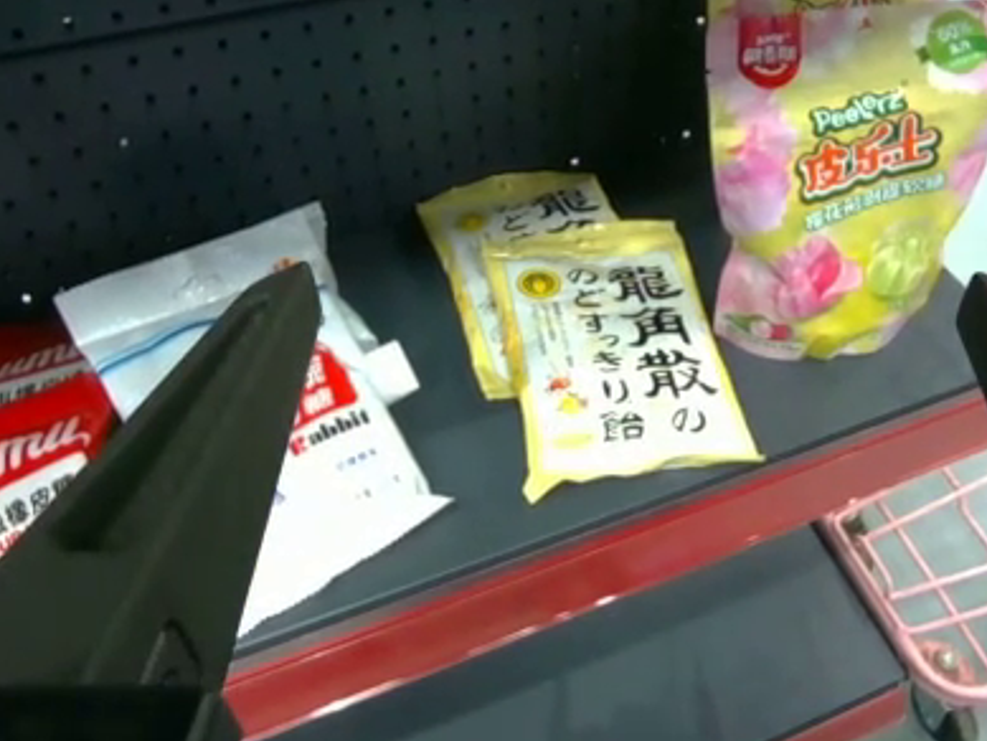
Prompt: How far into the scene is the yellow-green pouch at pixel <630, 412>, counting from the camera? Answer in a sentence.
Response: The range from the camera to the yellow-green pouch at pixel <630, 412> is 46.2cm.

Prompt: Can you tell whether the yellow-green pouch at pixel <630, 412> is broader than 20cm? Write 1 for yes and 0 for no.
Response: 0

